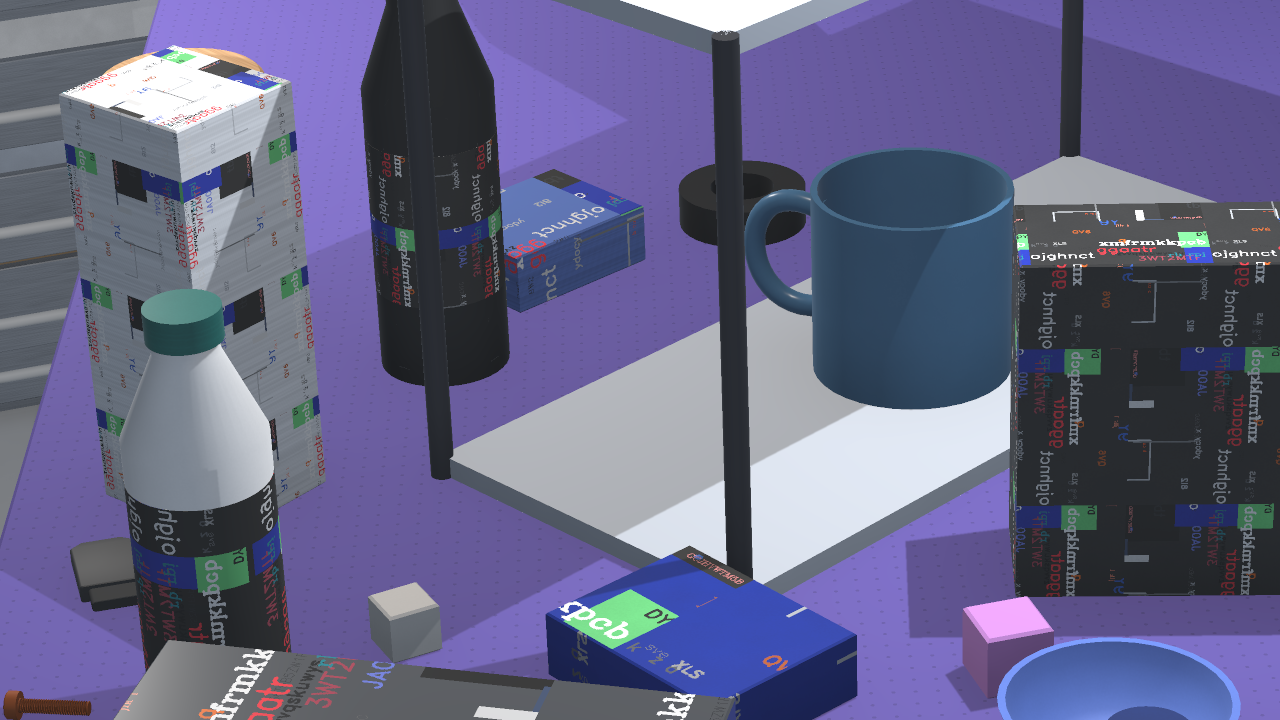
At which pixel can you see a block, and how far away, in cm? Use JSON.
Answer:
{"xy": [405, 622], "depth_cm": 142.1}

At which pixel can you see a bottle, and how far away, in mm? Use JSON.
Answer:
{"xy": [201, 489], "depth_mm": 1325}

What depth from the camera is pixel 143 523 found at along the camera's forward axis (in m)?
1.340

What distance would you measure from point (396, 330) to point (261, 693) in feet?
1.230

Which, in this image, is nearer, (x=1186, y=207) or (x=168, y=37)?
(x=1186, y=207)

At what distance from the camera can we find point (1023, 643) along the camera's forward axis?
1.380 m

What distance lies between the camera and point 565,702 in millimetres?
1275

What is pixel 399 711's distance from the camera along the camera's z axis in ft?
4.179

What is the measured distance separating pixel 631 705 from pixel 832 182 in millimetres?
405

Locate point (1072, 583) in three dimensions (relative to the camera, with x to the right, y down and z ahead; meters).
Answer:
(0.176, 0.091, 1.451)

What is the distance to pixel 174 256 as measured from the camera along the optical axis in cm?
146.4

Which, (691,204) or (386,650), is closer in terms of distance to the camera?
(386,650)

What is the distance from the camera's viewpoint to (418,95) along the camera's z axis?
148.0cm

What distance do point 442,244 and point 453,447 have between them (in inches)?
3.68

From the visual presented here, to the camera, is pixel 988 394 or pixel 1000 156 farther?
pixel 1000 156

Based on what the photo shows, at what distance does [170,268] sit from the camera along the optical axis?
4.820 ft

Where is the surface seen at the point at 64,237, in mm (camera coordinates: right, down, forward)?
(-547, -116, 3390)

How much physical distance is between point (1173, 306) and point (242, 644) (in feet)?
1.258

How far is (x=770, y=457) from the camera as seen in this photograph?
154.9 cm
